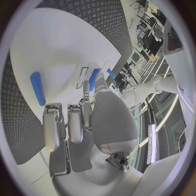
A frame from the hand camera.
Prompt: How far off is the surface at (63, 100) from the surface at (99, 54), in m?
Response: 0.144 metres

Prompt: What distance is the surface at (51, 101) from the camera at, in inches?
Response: 4.1 inches

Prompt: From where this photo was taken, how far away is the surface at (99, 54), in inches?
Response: 5.1 inches

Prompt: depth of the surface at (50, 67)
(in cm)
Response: 6.1 centimetres

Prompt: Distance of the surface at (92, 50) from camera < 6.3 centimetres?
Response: no

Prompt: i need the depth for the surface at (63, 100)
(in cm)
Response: 14.2 centimetres

